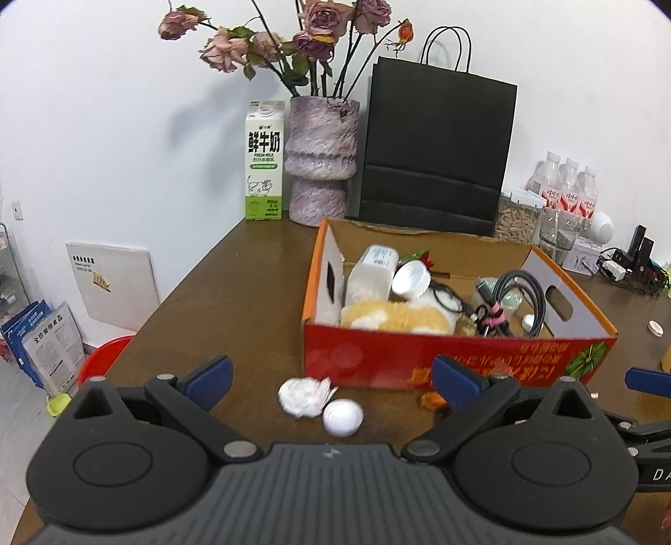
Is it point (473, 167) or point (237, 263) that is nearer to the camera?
point (237, 263)

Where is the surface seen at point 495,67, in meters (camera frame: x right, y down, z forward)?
(0.338, -0.444, 0.474)

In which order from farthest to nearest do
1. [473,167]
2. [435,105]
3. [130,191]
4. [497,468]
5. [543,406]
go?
[130,191] → [473,167] → [435,105] → [543,406] → [497,468]

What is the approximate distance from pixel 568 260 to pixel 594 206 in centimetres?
17.6

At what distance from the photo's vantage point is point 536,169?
569mm

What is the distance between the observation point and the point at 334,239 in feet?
1.417

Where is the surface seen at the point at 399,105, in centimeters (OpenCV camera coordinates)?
(11.1, -29.7, 46.3)

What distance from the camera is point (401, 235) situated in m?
0.425

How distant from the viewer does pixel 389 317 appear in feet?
0.865

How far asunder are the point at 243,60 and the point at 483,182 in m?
0.455

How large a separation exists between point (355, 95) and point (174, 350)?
55.6 cm

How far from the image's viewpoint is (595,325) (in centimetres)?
26.3

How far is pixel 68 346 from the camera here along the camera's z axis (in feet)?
3.169

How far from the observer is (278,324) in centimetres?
33.3

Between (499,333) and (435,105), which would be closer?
(499,333)

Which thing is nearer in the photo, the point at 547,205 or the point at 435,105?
the point at 435,105

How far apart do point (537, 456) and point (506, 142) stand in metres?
0.553

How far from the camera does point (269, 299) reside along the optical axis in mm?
374

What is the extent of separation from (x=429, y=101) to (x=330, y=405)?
0.488 metres

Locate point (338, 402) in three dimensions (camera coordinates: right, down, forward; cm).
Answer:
(0.4, 9.6, 23.5)

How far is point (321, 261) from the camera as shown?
12.67 inches

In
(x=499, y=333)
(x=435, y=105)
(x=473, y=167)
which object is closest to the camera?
(x=499, y=333)

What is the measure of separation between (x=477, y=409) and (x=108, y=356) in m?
1.161
